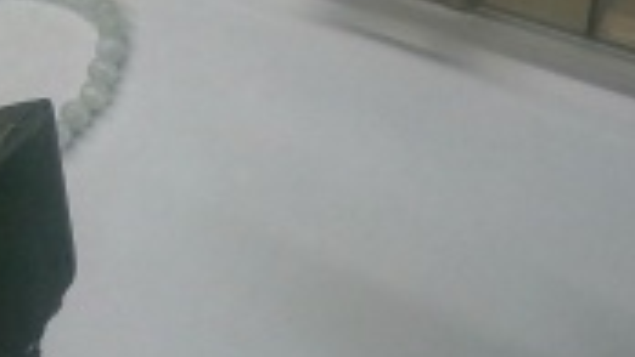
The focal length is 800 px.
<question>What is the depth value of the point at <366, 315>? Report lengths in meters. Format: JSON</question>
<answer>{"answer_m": 0.133}</answer>
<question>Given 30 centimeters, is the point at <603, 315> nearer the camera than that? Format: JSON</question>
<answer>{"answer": true}</answer>
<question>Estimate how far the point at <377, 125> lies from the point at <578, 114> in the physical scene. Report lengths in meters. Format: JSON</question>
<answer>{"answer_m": 0.038}</answer>
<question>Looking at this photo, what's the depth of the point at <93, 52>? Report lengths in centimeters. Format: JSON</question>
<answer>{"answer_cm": 17.2}</answer>
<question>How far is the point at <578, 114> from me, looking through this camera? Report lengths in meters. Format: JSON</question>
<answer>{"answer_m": 0.145}</answer>
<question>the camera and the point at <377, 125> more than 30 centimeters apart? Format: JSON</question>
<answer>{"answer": false}</answer>
